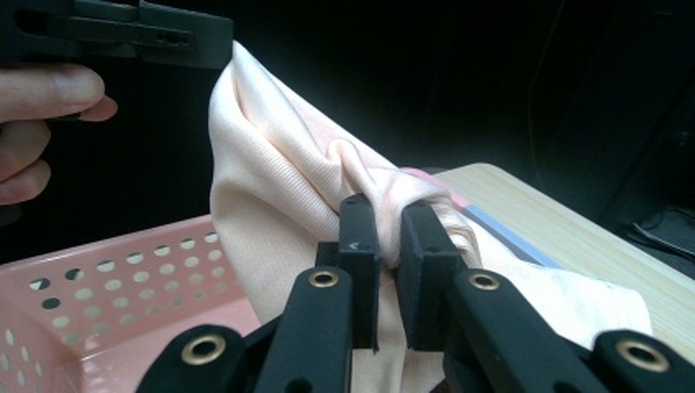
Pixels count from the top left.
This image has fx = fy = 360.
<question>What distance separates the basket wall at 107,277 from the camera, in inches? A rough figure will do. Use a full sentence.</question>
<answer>The basket wall at 107,277 sits 8 in from the camera.</answer>
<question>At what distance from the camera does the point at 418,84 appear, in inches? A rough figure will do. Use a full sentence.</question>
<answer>The z-distance from the camera to the point at 418,84 is 47 in.</answer>
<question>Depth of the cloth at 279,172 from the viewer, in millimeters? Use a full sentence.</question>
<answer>The estimated depth of the cloth at 279,172 from the camera is 104 mm.</answer>
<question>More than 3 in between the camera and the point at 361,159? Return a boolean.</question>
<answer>True</answer>
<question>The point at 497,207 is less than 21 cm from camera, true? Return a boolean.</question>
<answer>False</answer>
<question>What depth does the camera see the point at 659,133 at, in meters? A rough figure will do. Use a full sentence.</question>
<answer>The range from the camera to the point at 659,133 is 1.20 m.</answer>
